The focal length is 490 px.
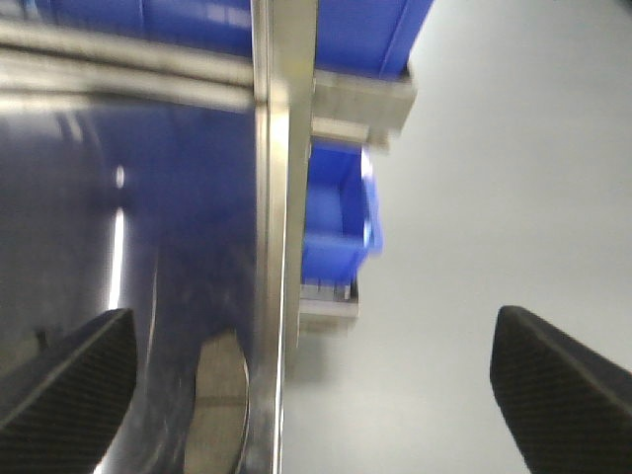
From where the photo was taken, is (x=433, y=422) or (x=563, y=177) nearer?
(x=433, y=422)

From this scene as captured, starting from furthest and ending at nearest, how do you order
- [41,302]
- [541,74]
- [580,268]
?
[541,74]
[580,268]
[41,302]

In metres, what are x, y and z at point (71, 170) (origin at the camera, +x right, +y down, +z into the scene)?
(-0.222, -0.047, 0.448)

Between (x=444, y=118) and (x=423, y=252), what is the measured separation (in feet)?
2.28

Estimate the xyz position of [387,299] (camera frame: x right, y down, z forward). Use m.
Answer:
(0.197, 0.214, 1.327)

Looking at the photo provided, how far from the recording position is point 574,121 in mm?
1947

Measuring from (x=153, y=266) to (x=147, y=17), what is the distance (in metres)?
0.32

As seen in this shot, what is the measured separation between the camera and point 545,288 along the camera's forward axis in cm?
139.8

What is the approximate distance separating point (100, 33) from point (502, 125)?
1.68 metres

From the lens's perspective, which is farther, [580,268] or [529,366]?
[580,268]

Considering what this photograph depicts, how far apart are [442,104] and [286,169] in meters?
1.64

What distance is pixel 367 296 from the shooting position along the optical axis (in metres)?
1.33

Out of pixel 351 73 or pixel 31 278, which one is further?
pixel 351 73

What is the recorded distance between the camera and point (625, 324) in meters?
1.34

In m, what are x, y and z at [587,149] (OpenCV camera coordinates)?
(1.014, -0.268, 1.833)

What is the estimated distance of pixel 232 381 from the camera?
0.32 m

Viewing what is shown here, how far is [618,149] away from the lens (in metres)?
1.85

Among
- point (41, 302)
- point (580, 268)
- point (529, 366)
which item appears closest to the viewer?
point (529, 366)

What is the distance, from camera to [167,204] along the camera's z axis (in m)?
0.43

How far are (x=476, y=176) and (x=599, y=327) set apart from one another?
61.1cm

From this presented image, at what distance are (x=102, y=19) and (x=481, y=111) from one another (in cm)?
168.0

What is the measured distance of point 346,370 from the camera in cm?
118.4

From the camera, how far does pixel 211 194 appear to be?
1.453 feet
